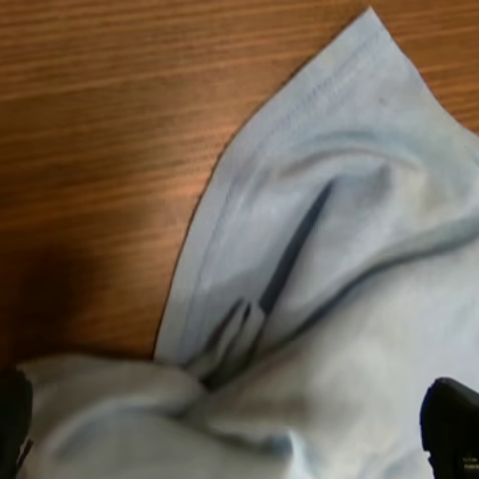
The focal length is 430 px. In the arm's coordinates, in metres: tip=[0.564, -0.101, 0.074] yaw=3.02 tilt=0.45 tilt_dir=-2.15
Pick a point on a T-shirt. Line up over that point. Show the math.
T-shirt: at (402, 260)
Going straight down, the gripper lands at: (188, 318)
Error right in the image ≈ 0.089 m
Error up in the image ≈ 0.022 m
Image right, in the arm's axes = (cos(yaw), sin(yaw)) = (cos(3.02), sin(3.02)) = (-0.993, 0.121)
Image up, in the arm's axes = (-sin(yaw), cos(yaw)) = (-0.121, -0.993)
Move = error right × image right + error up × image up = 0.089 × (-0.993, 0.121) + 0.022 × (-0.121, -0.993) = (-0.091, -0.011) m
Goal = tip + move = (0.564, -0.101) + (-0.091, -0.011) = (0.473, -0.112) m
Distance to move = √((-0.091)² + (-0.011)²) = 0.092 m
Lined up to begin with (within 0.02 m)? 0.092 ≥ 0.02, so no
